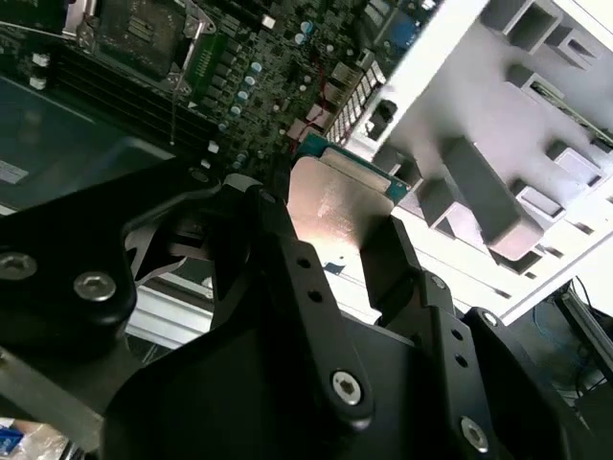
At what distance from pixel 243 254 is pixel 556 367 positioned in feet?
7.534

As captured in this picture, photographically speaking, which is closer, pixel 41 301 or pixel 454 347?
pixel 41 301

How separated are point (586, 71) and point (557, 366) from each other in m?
2.043

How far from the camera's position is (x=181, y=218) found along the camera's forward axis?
100 millimetres

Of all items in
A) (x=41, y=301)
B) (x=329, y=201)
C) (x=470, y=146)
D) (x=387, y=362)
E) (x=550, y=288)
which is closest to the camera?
(x=41, y=301)

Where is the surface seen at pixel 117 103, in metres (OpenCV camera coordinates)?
(-0.163, -0.108, 0.329)

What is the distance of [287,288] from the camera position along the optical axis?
0.077 meters

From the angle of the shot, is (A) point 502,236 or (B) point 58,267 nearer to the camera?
(B) point 58,267

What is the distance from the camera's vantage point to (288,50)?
0.987 feet

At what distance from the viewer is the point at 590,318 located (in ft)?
4.020

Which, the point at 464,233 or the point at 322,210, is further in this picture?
the point at 464,233

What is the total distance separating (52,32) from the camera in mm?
298

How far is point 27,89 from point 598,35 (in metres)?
0.469

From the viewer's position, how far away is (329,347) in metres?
0.067

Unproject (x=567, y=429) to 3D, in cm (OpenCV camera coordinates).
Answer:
(5.5, 4.2, 7.9)

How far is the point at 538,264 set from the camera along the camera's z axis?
17.76 inches

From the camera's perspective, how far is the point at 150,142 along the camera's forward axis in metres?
0.349

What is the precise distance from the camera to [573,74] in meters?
0.318

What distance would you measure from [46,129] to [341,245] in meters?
0.274

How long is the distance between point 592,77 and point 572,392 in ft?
7.539

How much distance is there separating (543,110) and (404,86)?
242mm

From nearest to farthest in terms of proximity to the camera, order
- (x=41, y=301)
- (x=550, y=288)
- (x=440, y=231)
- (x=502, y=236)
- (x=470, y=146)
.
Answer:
(x=41, y=301)
(x=502, y=236)
(x=470, y=146)
(x=440, y=231)
(x=550, y=288)

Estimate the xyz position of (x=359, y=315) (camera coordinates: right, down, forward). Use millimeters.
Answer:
(74, 118, 511)
